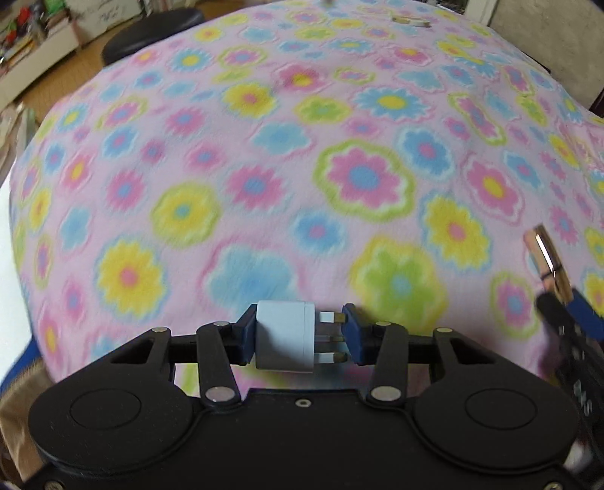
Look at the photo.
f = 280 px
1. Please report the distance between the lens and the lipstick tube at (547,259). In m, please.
0.164 metres
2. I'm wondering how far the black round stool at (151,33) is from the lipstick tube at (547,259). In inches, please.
40.3 inches
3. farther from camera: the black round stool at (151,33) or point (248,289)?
the black round stool at (151,33)
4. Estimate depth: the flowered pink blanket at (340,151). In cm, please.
21.5 centimetres
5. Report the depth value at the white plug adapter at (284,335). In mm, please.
124 millimetres
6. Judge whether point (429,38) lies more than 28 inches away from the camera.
no
